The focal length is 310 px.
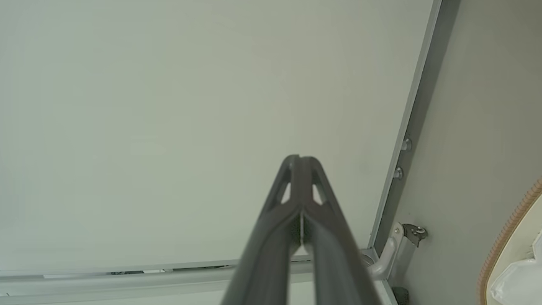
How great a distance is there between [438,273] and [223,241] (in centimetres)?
63.5

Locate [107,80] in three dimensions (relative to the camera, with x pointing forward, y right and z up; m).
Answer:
(0.692, -0.358, 0.159)

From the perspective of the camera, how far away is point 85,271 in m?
0.978

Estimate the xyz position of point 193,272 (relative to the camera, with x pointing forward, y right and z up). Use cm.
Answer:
(94.8, -24.1, -37.4)

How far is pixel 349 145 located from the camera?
83.2cm

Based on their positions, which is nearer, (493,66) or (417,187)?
(493,66)

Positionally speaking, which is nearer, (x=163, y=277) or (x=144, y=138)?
(x=144, y=138)

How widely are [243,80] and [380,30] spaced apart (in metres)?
0.334

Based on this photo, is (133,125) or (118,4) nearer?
(118,4)

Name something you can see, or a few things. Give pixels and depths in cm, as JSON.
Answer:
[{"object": "basket", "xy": [499, 253], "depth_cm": 39.7}]

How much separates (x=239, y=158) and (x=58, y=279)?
0.683 meters

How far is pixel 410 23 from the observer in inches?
26.38

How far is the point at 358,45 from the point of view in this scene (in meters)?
0.694

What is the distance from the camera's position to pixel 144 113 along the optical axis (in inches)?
29.07

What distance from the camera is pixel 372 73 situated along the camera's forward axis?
72.9 cm

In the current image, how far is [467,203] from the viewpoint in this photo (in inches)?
25.94

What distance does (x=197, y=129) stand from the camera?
2.540 feet

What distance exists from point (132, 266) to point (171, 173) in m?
0.392
